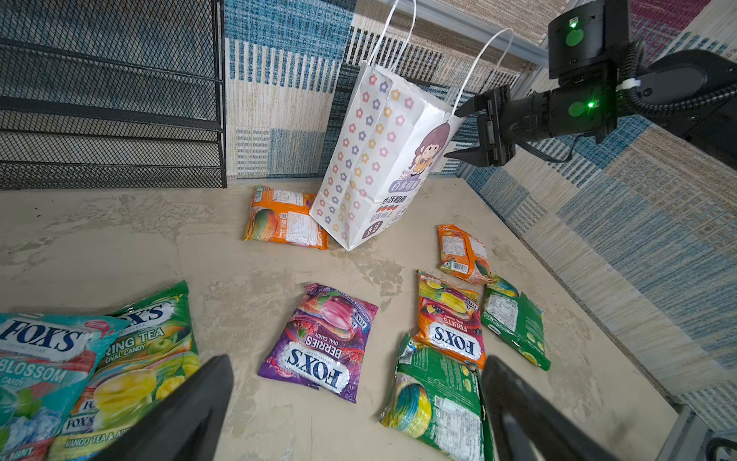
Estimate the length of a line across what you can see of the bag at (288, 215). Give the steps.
Real size: about 10.3 cm
Edges: (285, 242), (292, 192)
Size in the image = sqrt((292 - 285)^2 + (242 - 192)^2) = 50 px
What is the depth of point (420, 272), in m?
0.53
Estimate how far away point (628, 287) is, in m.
0.60
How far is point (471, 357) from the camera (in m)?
0.42
